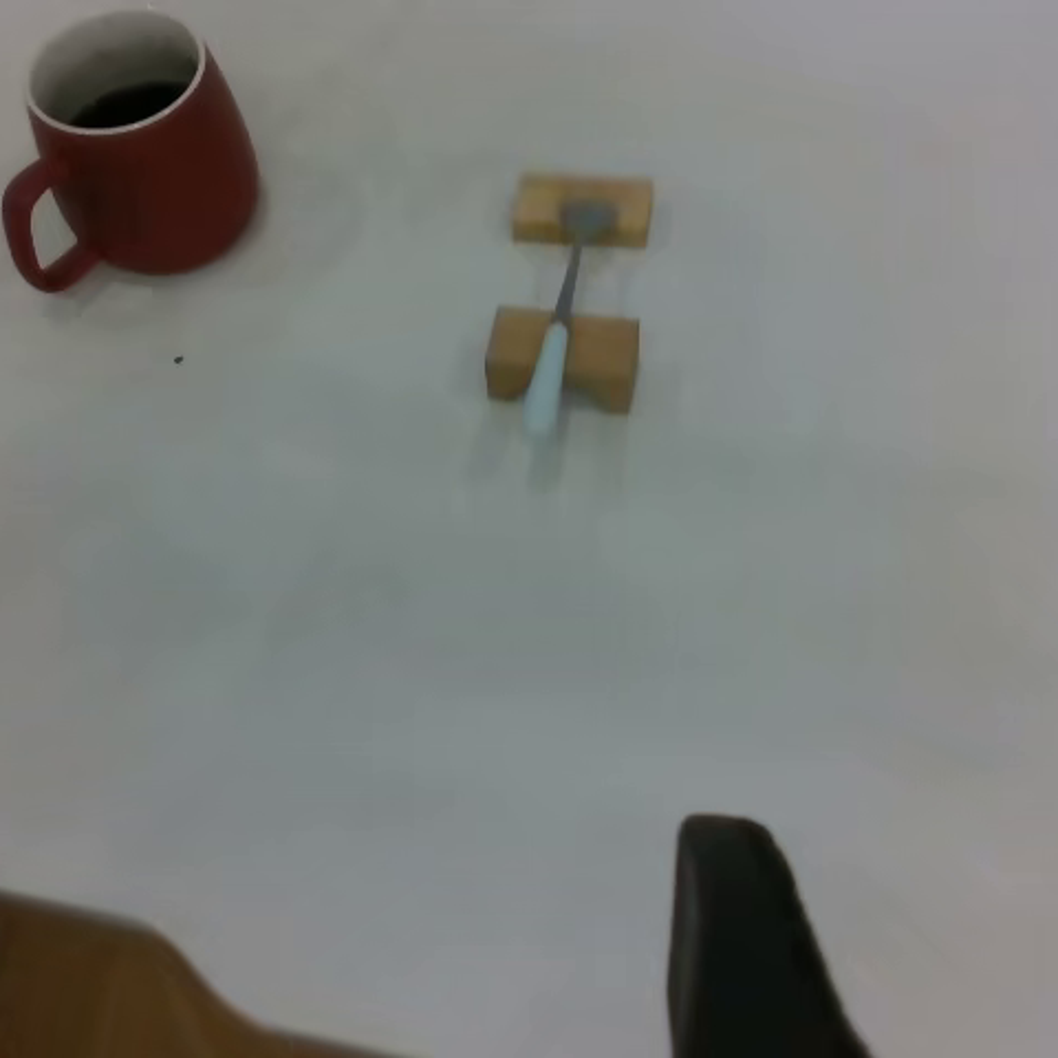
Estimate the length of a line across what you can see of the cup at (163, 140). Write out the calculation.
Actual span ≈ 9.2 cm
Edges: (38, 159), (245, 128)
Span in the image = √((245 − 38)² + (159 − 128)²) = 209 px
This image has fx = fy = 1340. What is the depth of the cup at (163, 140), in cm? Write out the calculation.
Depth = focal length × actual span ÷ span in the image = 1340 × 9.2 ÷ 209 = 59.0 cm
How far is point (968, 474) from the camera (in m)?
0.530
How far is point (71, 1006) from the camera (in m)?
1.311
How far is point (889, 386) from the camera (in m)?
0.554
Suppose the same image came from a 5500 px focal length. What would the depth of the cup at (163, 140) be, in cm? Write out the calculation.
Depth = focal length × actual span ÷ span in the image = 5500 × 9.2 ÷ 209 = 242.1 cm
